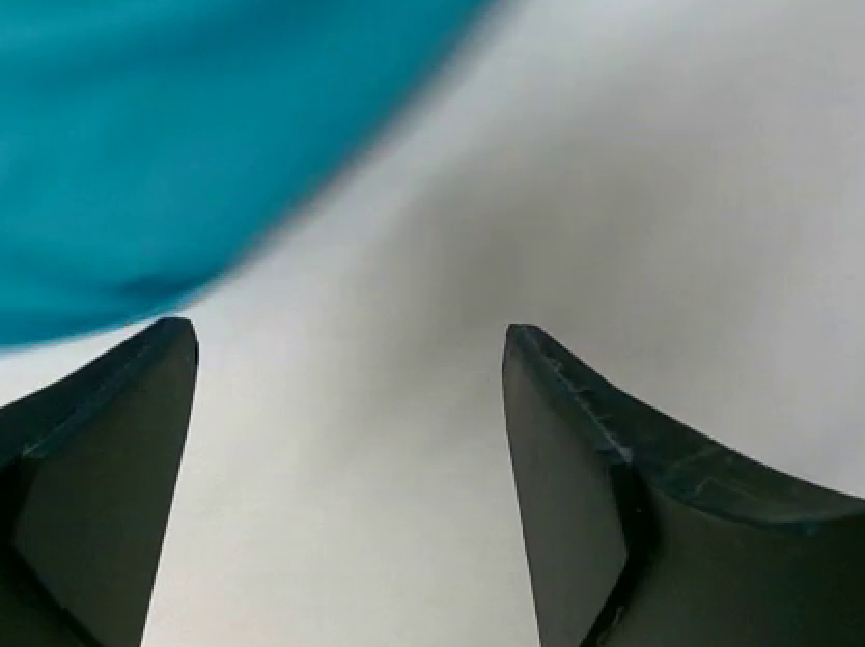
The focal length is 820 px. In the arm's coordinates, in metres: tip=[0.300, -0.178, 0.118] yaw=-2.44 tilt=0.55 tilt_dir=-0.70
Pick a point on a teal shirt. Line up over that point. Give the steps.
Teal shirt: pixel (73, 3)
Where the gripper would land: (396, 184)
Offset right in the picture ≈ -0.097 m
Offset up in the picture ≈ 0.054 m
Picture right, in the arm's axes = (cos(yaw), sin(yaw)) = (cos(-2.44), sin(-2.44)) = (-0.764, -0.645)
Picture up, in the arm's axes = (-sin(yaw), cos(yaw)) = (0.645, -0.764)
Move = offset right × picture right + offset up × picture up = -0.097 × (-0.764, -0.645) + 0.054 × (0.645, -0.764) = (0.109, 0.021) m
Target = tip + move = (0.300, -0.178) + (0.109, 0.021) = (0.409, -0.157) m
Distance to move = √(0.109² + 0.021²) = 0.111 m
Lined up before moving (within 0.02 m)? 0.111 ≥ 0.02, so no
